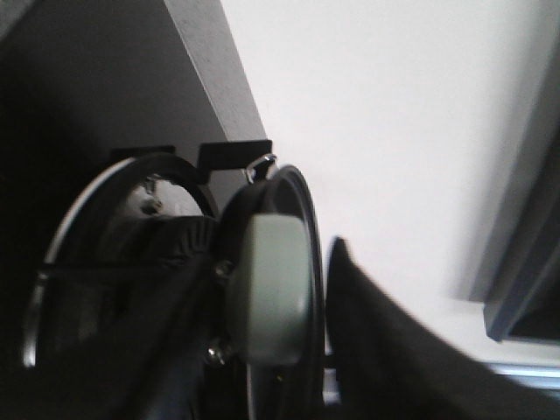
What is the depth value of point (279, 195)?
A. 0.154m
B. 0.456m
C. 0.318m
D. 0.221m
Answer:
D
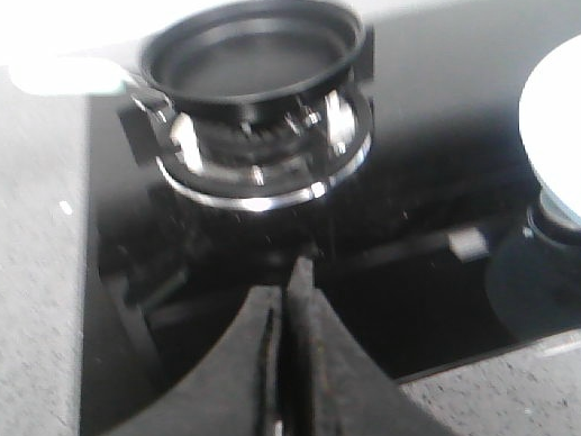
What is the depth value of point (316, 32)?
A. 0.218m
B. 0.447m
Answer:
B
